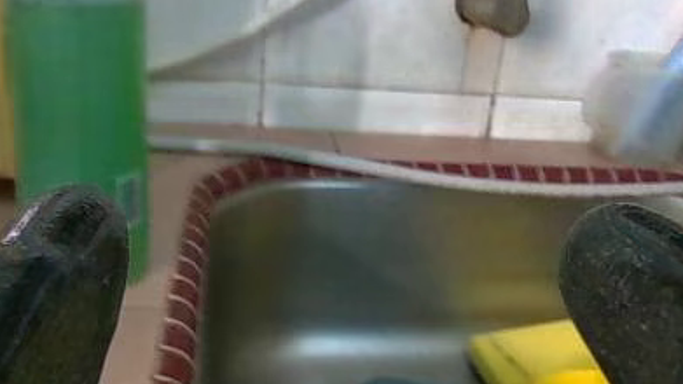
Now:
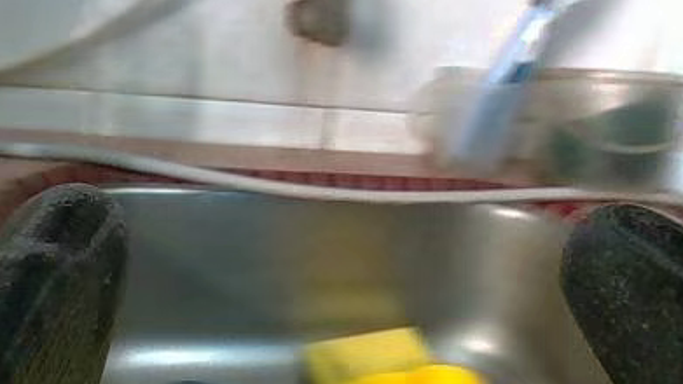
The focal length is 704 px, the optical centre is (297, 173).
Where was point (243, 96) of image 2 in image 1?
[406, 86]
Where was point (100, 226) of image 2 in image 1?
on the gripper
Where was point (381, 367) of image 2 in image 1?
[557, 362]
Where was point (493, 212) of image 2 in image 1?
[673, 204]
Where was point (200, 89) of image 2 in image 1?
[363, 79]
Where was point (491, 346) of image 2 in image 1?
hidden
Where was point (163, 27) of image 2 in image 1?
[330, 18]
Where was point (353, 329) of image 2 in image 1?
[520, 320]
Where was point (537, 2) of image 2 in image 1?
out of view
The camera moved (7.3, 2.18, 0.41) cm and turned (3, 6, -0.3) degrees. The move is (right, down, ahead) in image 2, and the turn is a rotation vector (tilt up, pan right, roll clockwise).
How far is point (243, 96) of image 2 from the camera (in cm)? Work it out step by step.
Same point in image 1: (406, 86)
Lens distortion: small
Corrected for the turn = (406, 86) rotated by (-3, -6, 0.3) degrees = (331, 124)
Parallax in x = 331 - 243 = 88 px
Pixels from centre = 331 - 297 = 34 px
Depth = (focal length * move right - pixels from centre * move ahead) / parallax = (704 * 7.3 - 34 * 0.41) / 88 = (5139.2 - 13.94) / 88 = 5125.26 / 88 = 58.2 cm
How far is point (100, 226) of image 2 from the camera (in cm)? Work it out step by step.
Same point in image 1: it moves with the camera, so can't triangulate
Depth: about 9.1 cm
